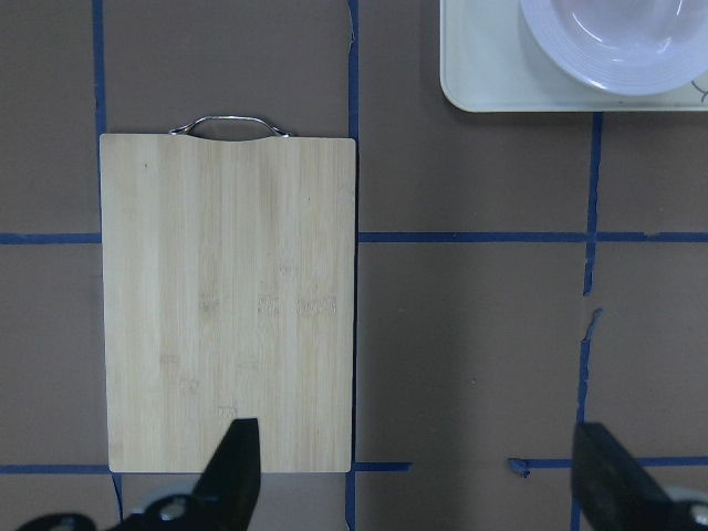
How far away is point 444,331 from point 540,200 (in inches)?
6.45

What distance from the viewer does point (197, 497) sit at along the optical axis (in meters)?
0.112

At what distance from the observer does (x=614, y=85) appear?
0.497 metres

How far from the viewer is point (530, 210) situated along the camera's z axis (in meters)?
0.516

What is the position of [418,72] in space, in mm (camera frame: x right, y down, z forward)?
(58, -187, 499)

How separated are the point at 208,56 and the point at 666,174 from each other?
0.469 m

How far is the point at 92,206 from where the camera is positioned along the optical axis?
0.505 meters

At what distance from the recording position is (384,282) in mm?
521

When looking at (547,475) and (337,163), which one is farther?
(547,475)

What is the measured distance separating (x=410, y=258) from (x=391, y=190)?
0.232 ft

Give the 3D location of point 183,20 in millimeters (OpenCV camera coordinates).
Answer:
(-168, -233, 488)

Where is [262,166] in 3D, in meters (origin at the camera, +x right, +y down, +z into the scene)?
(-0.093, -0.095, 0.498)

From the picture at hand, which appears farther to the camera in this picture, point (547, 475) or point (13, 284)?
point (547, 475)

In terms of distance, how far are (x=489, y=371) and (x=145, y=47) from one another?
1.538 ft

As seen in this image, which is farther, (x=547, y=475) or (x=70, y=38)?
(x=547, y=475)

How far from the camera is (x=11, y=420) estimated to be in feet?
1.731

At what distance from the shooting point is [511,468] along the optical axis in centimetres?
54.5

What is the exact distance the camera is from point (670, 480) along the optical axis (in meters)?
0.550

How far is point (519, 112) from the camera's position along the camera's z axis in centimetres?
50.5

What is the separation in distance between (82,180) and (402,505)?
1.535ft

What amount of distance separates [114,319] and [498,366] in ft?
1.287
